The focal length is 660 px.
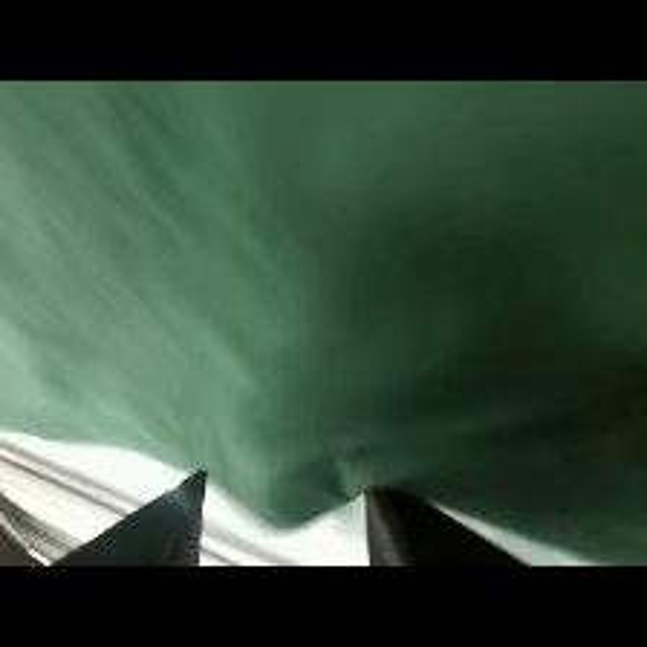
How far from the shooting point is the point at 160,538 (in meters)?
0.14

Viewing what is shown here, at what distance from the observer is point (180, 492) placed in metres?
0.17

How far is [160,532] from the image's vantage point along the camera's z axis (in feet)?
0.48

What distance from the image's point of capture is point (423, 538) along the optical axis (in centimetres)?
14.8
